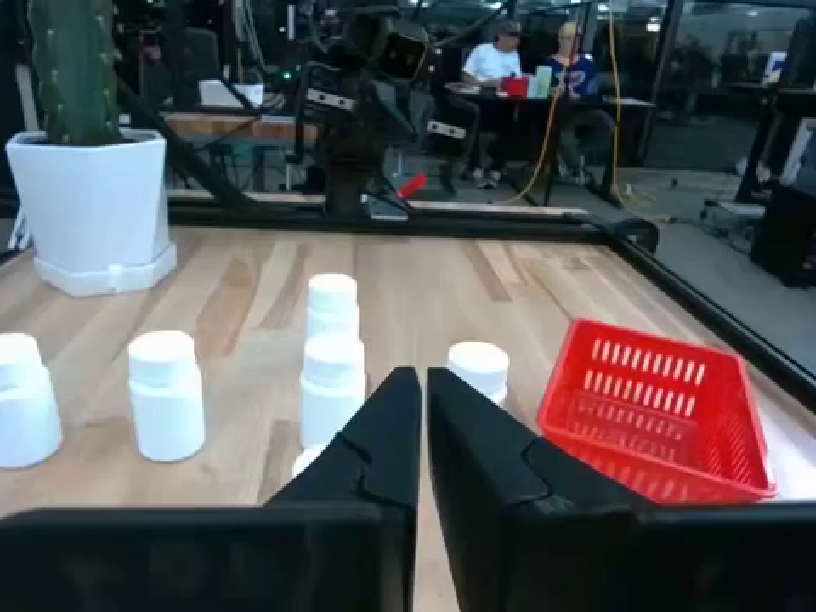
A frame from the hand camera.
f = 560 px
**Question:** Suppose the image is mirrored so that its left and right trade places. Is the red basket at x=646, y=408 then on the right or left side?
**Answer:** Left.

**Question:** If the white cap at x=0, y=357 is the target, is a leftward correction in the camera view the wrong move?
**Answer:** No.

